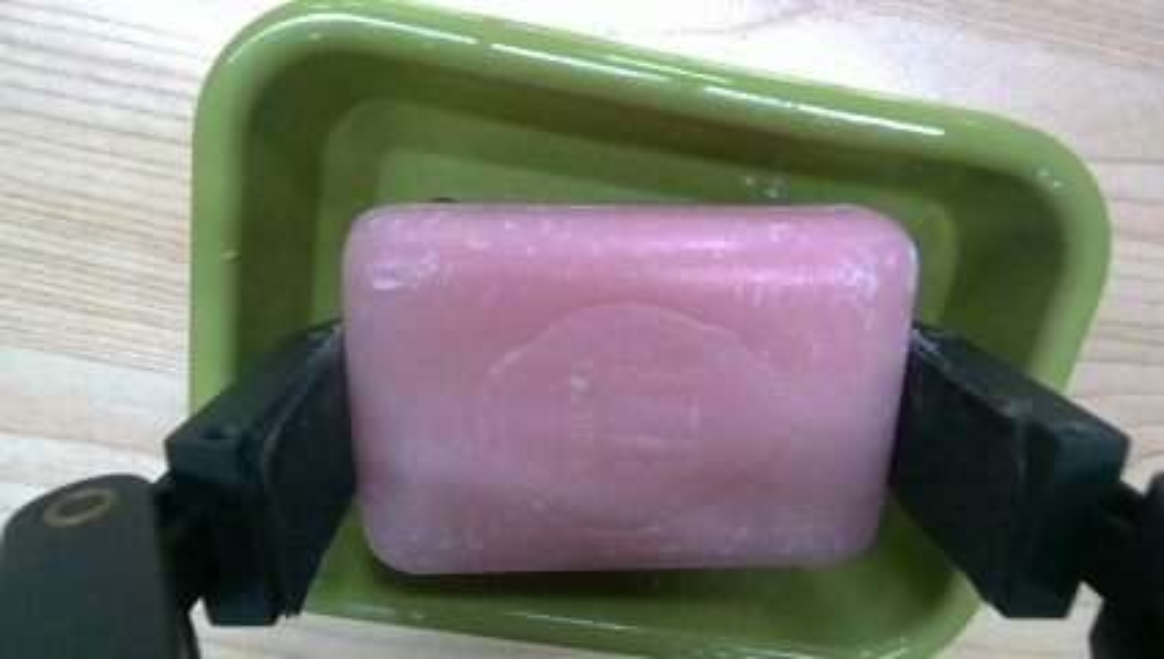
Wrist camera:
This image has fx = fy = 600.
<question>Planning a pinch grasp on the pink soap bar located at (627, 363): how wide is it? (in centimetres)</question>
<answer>Close to 4.6 cm.</answer>
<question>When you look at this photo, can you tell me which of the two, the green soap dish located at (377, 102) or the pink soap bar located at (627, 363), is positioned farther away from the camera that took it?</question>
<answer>I'd go with the green soap dish.</answer>
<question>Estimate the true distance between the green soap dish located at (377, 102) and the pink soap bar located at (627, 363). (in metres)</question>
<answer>Close to 0.059 m.</answer>
